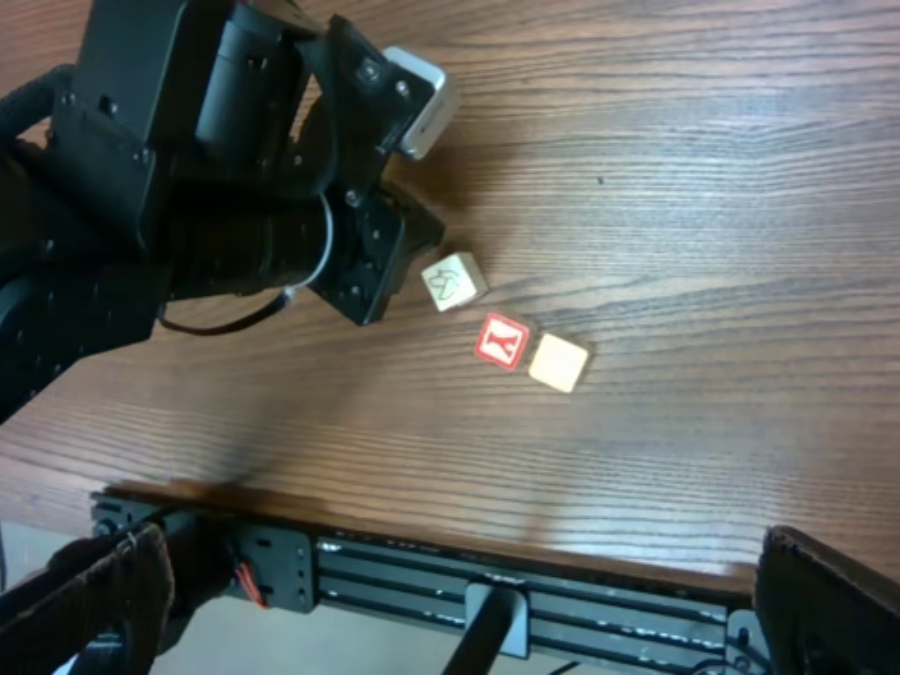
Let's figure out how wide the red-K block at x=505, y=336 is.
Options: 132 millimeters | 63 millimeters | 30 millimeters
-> 30 millimeters
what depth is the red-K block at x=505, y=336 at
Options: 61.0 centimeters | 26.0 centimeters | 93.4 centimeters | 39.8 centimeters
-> 39.8 centimeters
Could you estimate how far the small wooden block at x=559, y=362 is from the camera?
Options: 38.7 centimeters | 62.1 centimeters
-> 38.7 centimeters
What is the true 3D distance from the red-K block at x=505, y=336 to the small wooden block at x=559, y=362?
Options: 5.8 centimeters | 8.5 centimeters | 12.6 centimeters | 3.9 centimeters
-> 3.9 centimeters
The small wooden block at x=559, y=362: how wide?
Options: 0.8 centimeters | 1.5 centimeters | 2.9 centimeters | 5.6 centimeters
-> 2.9 centimeters
